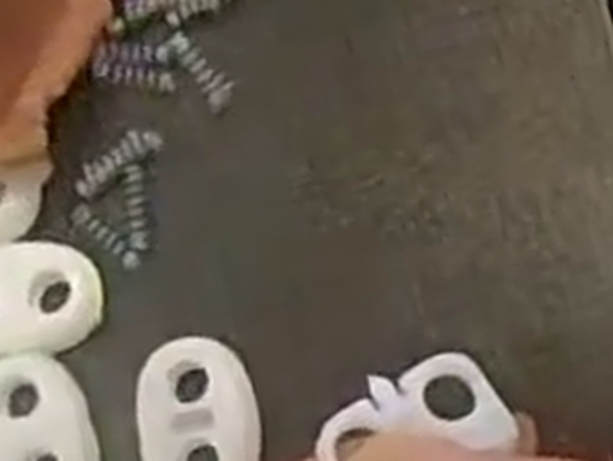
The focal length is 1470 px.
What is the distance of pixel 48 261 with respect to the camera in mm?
200

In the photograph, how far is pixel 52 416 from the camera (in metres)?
0.19

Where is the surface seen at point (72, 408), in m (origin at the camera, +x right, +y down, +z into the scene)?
(-0.030, 0.023, 0.195)

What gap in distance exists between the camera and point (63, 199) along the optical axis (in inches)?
8.10

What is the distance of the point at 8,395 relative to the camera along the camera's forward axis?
197 millimetres

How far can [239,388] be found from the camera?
0.19 metres

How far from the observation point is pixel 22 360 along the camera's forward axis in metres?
0.20

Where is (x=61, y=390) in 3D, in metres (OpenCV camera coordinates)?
(-0.032, 0.021, 0.196)

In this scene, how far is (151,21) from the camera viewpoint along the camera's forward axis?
0.21 metres

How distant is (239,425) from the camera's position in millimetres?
190

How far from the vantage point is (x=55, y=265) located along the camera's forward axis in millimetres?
200

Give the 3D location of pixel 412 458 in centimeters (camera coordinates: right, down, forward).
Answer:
(1.0, 2.1, 13.3)
